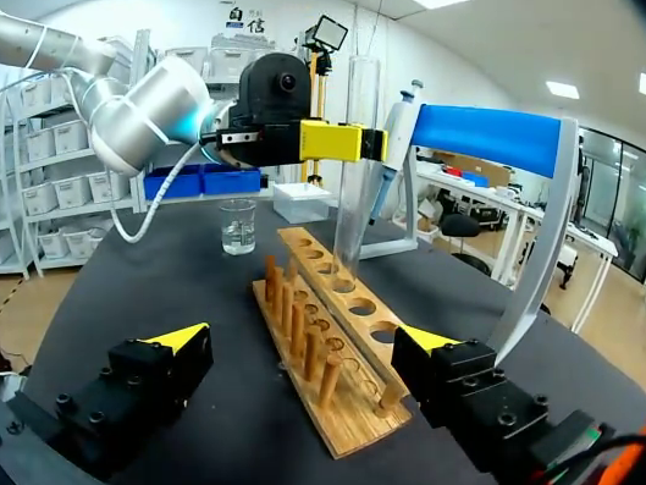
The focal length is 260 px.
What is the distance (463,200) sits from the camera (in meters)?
2.897

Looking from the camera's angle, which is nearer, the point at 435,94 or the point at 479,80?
the point at 435,94

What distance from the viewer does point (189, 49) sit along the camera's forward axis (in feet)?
3.843

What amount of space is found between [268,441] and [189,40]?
2586mm

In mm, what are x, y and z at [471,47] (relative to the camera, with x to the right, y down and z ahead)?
(2169, -2701, 2363)

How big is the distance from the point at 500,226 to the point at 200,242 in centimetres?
415.0

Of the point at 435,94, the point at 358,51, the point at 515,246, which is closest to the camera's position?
the point at 515,246

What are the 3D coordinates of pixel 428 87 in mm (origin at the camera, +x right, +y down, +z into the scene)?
(1437, -2039, 2771)

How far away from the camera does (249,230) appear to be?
0.424m

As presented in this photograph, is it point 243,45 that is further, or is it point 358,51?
point 358,51

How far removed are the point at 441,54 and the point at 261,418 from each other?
415.0 centimetres

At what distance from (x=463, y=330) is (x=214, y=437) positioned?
0.970ft

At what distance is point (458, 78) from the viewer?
9.654 ft

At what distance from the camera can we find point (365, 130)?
151 mm

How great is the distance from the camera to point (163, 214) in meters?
0.589

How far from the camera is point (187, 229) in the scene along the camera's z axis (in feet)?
1.678

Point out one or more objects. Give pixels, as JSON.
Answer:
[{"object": "glass beaker", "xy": [236, 226]}]

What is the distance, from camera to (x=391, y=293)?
1.152ft
